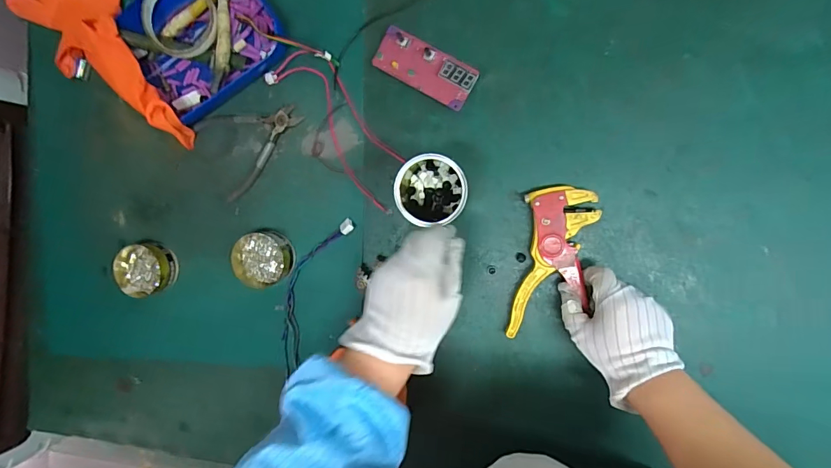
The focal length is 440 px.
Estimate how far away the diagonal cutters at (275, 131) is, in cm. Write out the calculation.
Endpoints: (292, 105), (228, 201)
Real size ≈ 13.9 cm
Size in the image = √((292 − 228)² + (201 − 105)²) = 115 px
Depth = focal length × real size / size in the image = 440 × 13.9 / 115 = 53.2 cm
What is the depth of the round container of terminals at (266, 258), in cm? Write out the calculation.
Endpoints: (230, 258), (295, 258)
Real size ≈ 7.8 cm
Size in the image = 295 − 230 = 65 px
Depth = focal length × real size / size in the image = 440 × 7.8 / 65 = 52.8 cm
